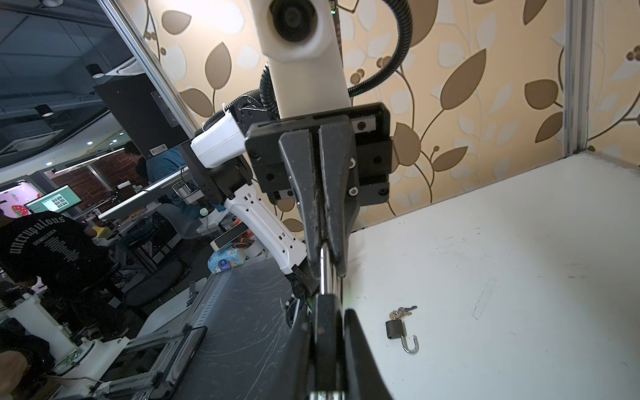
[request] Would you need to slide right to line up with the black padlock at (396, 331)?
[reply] Yes
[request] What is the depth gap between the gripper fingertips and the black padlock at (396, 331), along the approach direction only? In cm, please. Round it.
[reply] 21 centimetres
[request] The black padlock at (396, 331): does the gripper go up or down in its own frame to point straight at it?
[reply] Down
